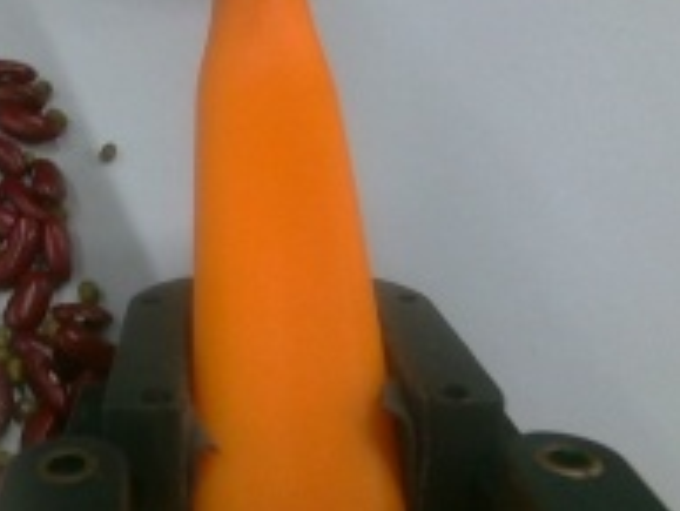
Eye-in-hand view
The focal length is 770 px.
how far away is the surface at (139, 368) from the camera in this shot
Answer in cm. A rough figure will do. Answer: 8 cm
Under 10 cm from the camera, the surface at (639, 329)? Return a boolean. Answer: false
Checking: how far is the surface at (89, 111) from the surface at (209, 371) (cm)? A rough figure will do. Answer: 13 cm
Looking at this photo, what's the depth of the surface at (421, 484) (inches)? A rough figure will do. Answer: 3 in
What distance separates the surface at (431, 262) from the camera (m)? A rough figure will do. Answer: 0.20 m
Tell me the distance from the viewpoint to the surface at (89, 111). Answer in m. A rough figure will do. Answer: 0.19 m
